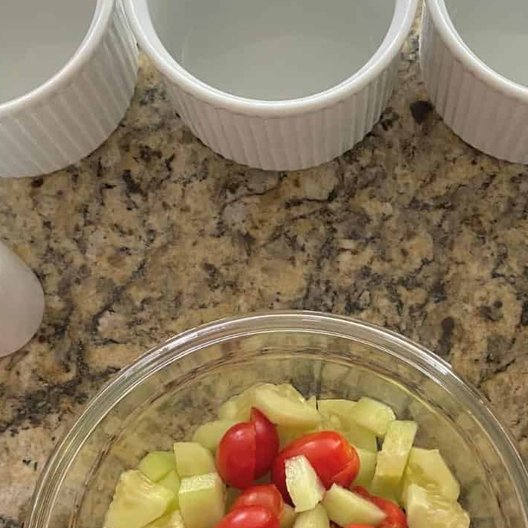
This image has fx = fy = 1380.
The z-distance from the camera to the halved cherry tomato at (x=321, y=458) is 43.6 centimetres.
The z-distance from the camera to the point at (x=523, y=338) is 49.3 centimetres.
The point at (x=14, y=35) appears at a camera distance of 48.2 centimetres.
